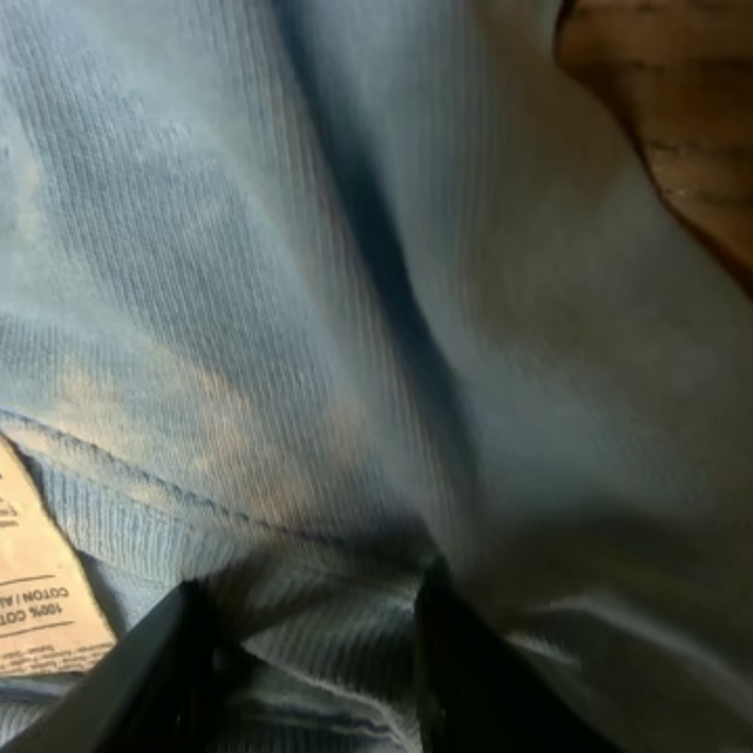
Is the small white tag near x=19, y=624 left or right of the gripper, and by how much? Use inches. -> 1.8 inches to the left
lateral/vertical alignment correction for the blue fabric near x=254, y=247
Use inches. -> 0.3 inches to the left; 2.0 inches up
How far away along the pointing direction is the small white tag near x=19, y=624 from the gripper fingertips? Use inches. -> 0.3 inches
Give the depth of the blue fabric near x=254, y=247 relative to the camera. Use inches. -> 3.2 inches
